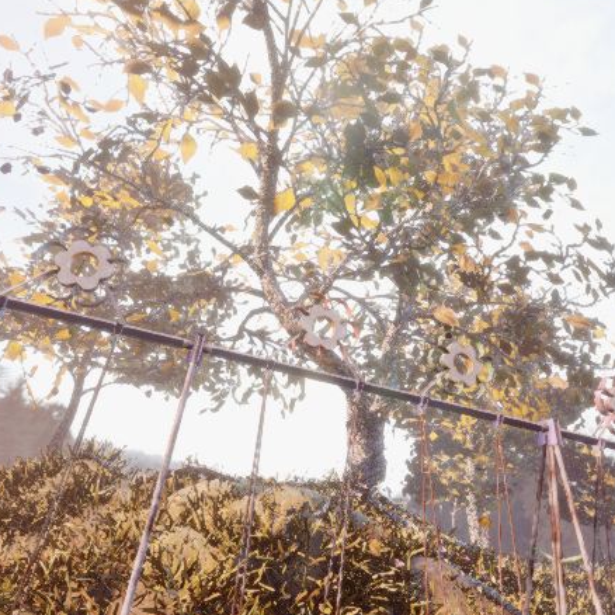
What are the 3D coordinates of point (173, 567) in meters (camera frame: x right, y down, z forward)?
(-3.24, 6.33, 11.14)

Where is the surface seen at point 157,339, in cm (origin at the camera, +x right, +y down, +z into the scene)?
(-202, 43, 616)

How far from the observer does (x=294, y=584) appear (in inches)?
451

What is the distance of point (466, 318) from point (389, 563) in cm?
2151

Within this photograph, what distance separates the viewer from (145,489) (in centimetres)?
1668

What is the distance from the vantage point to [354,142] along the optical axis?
1468 cm

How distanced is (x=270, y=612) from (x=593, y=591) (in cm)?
717

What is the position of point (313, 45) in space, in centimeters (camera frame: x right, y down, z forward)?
(29, -1073, 1820)

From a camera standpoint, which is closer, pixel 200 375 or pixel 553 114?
pixel 553 114

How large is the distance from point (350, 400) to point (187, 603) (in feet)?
40.9

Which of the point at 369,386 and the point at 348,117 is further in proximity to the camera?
the point at 348,117

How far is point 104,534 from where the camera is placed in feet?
47.4

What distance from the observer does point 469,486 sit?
144 ft

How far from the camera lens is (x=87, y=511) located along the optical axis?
16.1 meters

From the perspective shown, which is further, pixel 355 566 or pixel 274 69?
pixel 274 69

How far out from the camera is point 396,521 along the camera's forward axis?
62.1ft

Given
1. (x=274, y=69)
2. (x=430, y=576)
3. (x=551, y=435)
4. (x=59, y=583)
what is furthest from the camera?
(x=274, y=69)

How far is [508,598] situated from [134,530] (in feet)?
37.8

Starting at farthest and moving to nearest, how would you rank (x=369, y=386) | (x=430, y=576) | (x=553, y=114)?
1. (x=553, y=114)
2. (x=430, y=576)
3. (x=369, y=386)

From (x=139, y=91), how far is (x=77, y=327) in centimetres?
1015

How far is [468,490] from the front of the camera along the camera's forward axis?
44.7m

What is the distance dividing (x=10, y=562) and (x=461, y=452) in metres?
40.7

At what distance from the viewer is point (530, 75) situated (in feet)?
49.7
